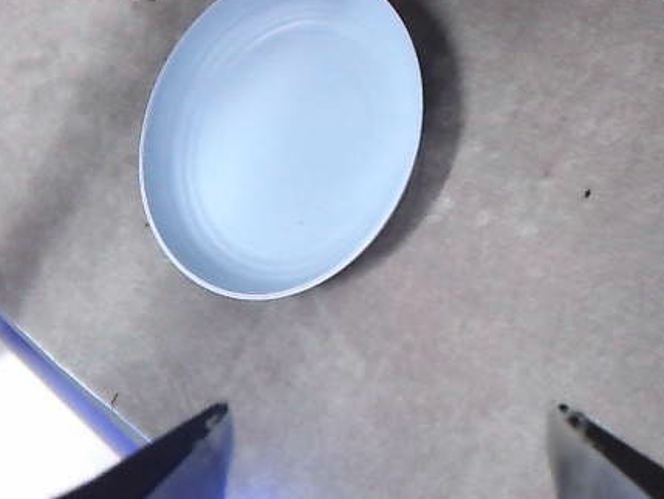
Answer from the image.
Prompt: Where in the image do you see the blue plate, and how far from the camera (in cm)? Return JSON.
Response: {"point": [282, 127], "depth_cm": 44.4}

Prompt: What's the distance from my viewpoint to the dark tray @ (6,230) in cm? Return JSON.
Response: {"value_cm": null}

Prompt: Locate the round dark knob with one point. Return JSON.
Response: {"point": null}

